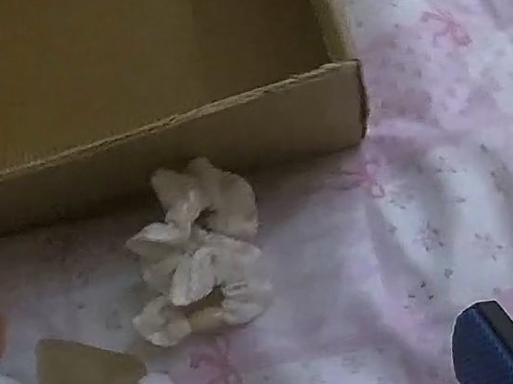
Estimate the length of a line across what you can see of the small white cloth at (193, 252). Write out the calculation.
Real span ~ 5.7 cm
Endpoints: (179, 172), (207, 332)
Span in the image = sqrt((207 - 179)**2 + (332 - 172)**2) = 162 px
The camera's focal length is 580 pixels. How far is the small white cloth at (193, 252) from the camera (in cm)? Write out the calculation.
Depth = focal length * real span / span in the image = 580 * 5.7 / 162 = 20.4 cm
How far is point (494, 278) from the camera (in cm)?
17.7
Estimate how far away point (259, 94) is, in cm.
15.5
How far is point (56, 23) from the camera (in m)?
0.298
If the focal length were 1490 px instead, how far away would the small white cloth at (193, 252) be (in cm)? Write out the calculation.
Depth = focal length * real span / span in the image = 1490 * 5.7 / 162 = 52.4 cm
